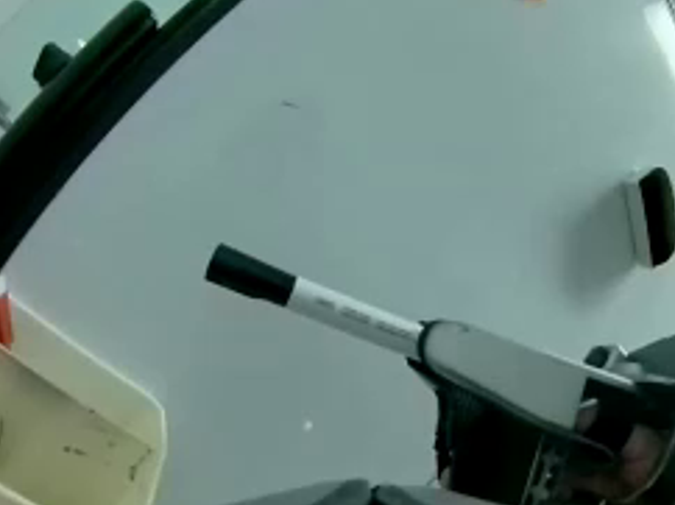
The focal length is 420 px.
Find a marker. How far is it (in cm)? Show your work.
Location: (241, 274)
Opposite edges: (210, 260), (417, 343)
Size in the image = √((417 − 210)² + (343 − 260)²) = 223 px
Real size ≈ 9.8 cm
Distance = focal length × real size / size in the image = 420 × 9.8 / 223 = 18.5 cm
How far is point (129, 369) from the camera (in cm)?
22.1
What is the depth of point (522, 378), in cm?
17.4
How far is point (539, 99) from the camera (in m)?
0.348
